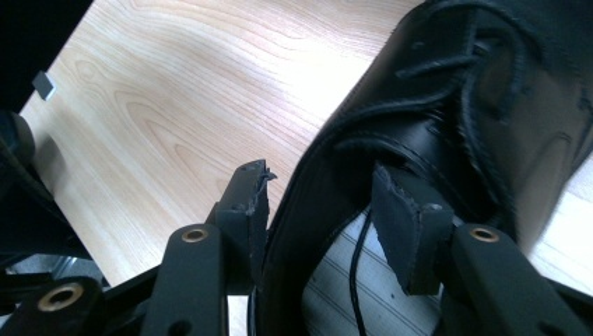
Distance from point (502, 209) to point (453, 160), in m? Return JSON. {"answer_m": 0.020}
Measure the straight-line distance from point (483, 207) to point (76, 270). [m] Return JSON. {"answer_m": 1.555}
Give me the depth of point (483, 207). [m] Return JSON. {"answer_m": 0.082}
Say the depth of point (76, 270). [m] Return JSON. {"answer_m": 1.239}
